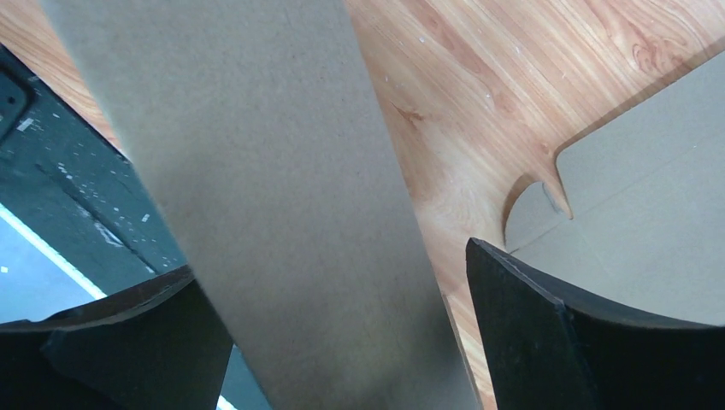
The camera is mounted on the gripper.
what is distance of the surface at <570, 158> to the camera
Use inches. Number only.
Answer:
11.5
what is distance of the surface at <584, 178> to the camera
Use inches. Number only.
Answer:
11.7
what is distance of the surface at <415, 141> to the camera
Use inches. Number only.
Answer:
12.1
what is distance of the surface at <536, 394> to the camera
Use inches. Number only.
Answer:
3.1
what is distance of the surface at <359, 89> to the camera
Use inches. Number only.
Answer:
3.8
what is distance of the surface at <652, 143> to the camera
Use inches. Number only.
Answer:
11.2
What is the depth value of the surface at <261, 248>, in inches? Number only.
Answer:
3.4
